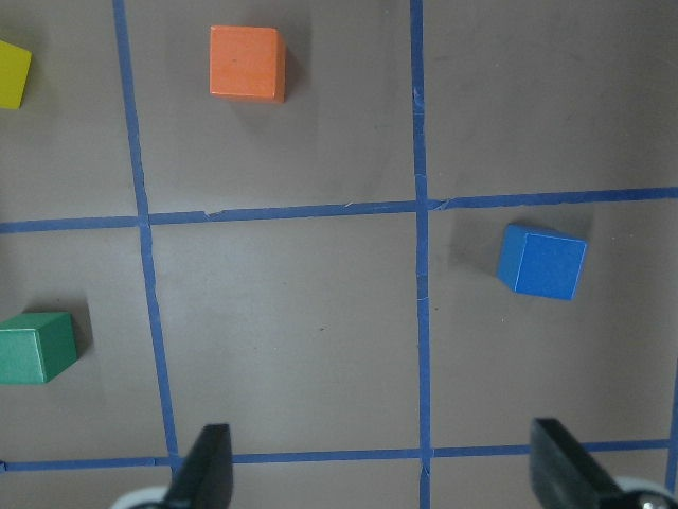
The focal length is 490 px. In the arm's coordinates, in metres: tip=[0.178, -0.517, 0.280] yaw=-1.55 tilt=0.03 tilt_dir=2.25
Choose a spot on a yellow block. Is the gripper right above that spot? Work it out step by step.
Yellow block: pixel (15, 58)
Going straight down, the gripper lands at: (363, 277)
Gap right in the picture ~ -0.277 m
Gap up in the picture ~ 0.189 m
Picture right, in the arm's axes = (cos(yaw), sin(yaw)) = (cos(-1.55), sin(-1.55)) = (0.021, -1.000)
Picture up, in the arm's axes = (-sin(yaw), cos(yaw)) = (1.000, 0.021)
Move = gap right * picture right + gap up * picture up = -0.277 * (0.021, -1.000) + 0.189 * (1.000, 0.021) = (0.183, 0.281) m
New position = tip + move = (0.178, -0.517) + (0.183, 0.281) = (0.361, -0.236) m
Length of the move = sqrt(0.183**2 + 0.281**2) = 0.335 m
Lined up (within 0.02 m)? 0.335 >= 0.02, so no
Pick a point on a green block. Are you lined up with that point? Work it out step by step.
Green block: pixel (36, 339)
Going straight down, the gripper lands at: (363, 277)
Gap right in the picture ~ -0.273 m
Gap up in the picture ~ -0.039 m
Picture right, in the arm's axes = (cos(yaw), sin(yaw)) = (cos(-1.55), sin(-1.55)) = (0.021, -1.000)
Picture up, in the arm's axes = (-sin(yaw), cos(yaw)) = (1.000, 0.021)
Move = gap right * picture right + gap up * picture up = -0.273 * (0.021, -1.000) + (-0.039) * (1.000, 0.021) = (-0.045, 0.272) m
New position = tip + move = (0.178, -0.517) + (-0.045, 0.272) = (0.133, -0.245) m
Length of the move = sqrt((-0.045)**2 + 0.272**2) = 0.276 m
Lined up (within 0.02 m)? 0.276 >= 0.02, so no
